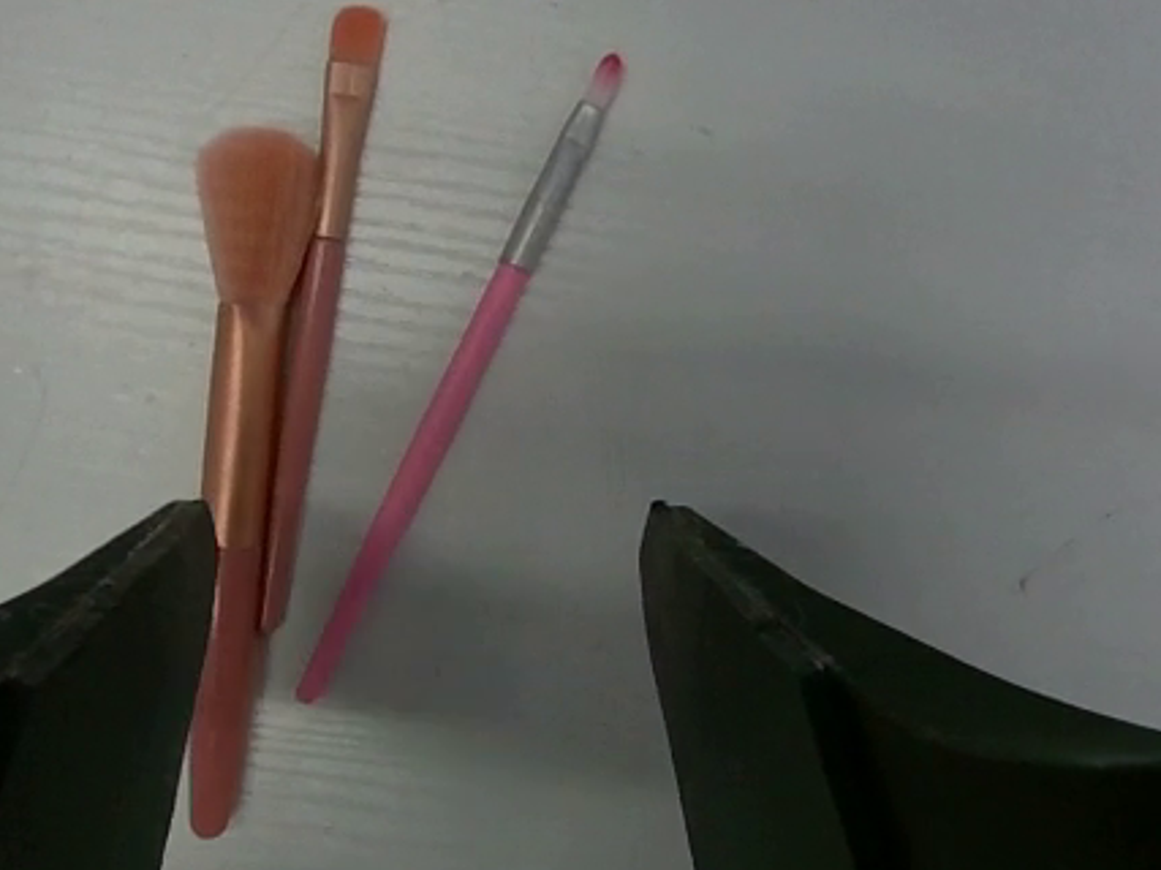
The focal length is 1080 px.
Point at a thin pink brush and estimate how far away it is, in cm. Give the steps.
Location: (471, 368)
Edge pixels: (304, 703), (618, 55)
Span in the image = sqrt((618 - 304)^2 + (703 - 55)^2) = 720 px
Actual span ≈ 12.0 cm
Depth = focal length * actual span / span in the image = 1080 * 12.0 / 720 = 18.0 cm
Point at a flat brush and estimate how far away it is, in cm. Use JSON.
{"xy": [327, 248], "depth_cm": 17.6}
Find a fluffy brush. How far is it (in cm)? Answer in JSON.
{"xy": [232, 384], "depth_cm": 17.3}
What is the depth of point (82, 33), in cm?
18.1
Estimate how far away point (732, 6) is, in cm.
17.5
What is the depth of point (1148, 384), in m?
0.172
